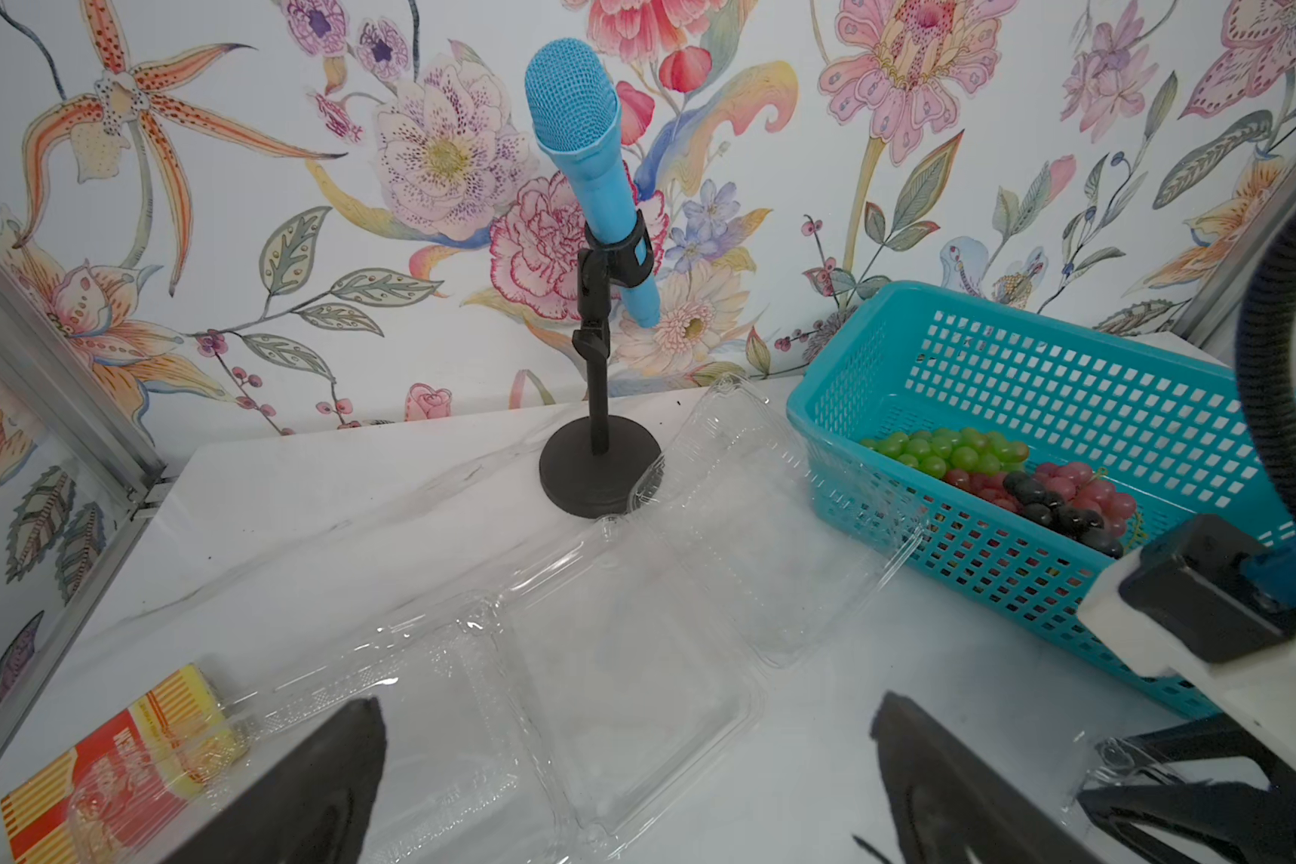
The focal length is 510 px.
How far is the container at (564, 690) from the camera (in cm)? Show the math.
True size: about 19.6 cm
Opposite edges: (432, 591), (600, 861)
Size in pixels = sqrt((600 - 432)^2 + (861 - 591)^2) = 318 px
Depth = focal length * true size / size in pixels = 510 * 19.6 / 318 = 31.4 cm
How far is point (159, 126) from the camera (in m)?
0.339
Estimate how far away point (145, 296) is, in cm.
40.3
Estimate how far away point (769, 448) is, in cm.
47.9
